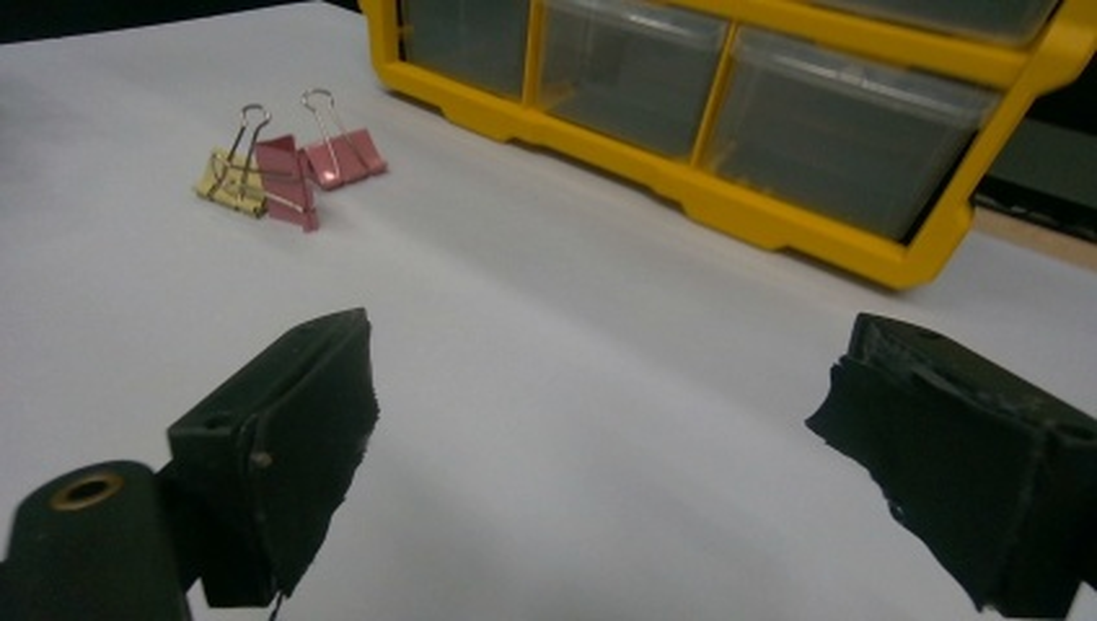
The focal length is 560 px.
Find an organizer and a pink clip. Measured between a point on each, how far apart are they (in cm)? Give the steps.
Organizer: pixel (813, 120), depth ≈ 28.0 cm
Pink clip: pixel (288, 192), depth ≈ 27.8 cm
Offset in the image plane ≈ 26.4 cm
Depth offset = 28.0 - 27.8 = 0.2 cm
Straight-line distance = √(offset in the image plane² + depth offset²) = √(26.4² + 0.2²) = 26.4 cm
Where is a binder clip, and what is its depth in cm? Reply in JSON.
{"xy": [340, 159], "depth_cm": 32.1}
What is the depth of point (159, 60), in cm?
43.5
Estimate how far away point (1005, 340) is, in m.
0.28
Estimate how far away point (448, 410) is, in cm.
21.1
